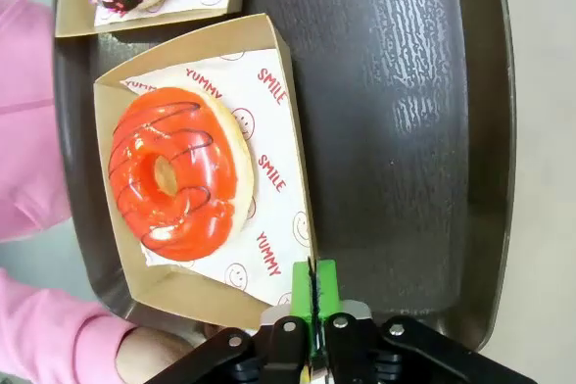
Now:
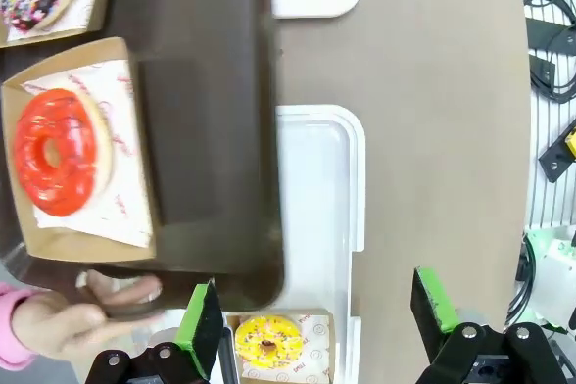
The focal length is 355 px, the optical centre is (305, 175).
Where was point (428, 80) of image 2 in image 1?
[549, 66]
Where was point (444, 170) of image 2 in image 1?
[567, 169]
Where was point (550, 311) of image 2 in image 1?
out of view
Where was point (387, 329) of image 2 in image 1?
[496, 342]
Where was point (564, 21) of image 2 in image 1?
out of view
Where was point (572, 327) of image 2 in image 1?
out of view
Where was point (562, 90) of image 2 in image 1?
out of view
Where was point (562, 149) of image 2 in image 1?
out of view
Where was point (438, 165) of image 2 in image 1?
[561, 162]
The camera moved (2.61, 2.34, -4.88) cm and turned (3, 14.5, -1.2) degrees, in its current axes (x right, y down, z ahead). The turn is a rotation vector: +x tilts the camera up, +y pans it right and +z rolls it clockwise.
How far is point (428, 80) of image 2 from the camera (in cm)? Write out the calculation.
Same point in image 1: (549, 66)
Lens distortion: too large to triangulate
Estimated depth ≈ 42.4 cm
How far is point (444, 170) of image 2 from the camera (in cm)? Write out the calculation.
Same point in image 1: (567, 169)
Lens distortion: too large to triangulate
Estimated depth ≈ 44.2 cm
